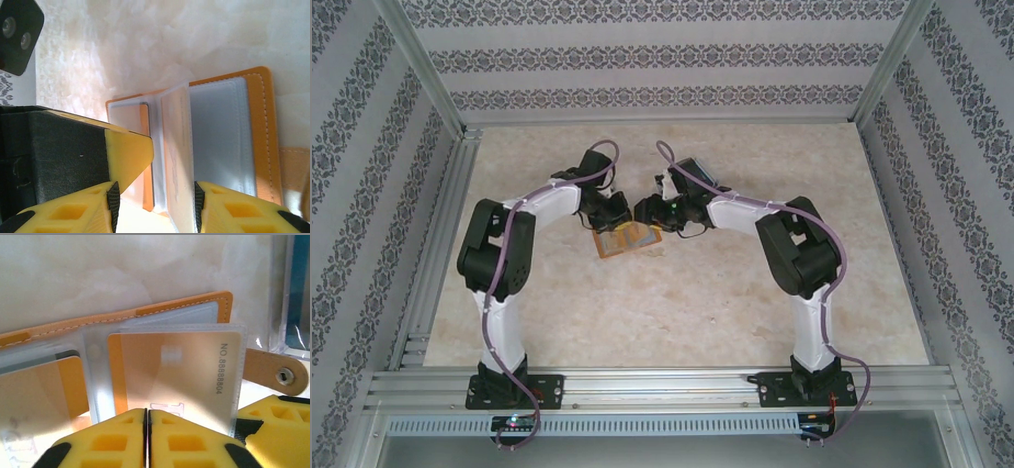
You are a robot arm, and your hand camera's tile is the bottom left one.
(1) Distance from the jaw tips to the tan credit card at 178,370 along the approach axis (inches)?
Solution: 0.3 in
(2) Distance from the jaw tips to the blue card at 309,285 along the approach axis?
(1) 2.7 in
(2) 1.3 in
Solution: (1)
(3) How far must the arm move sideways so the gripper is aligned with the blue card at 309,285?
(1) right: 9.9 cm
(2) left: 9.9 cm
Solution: (1)
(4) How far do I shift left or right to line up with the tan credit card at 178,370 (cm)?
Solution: right: 1.2 cm
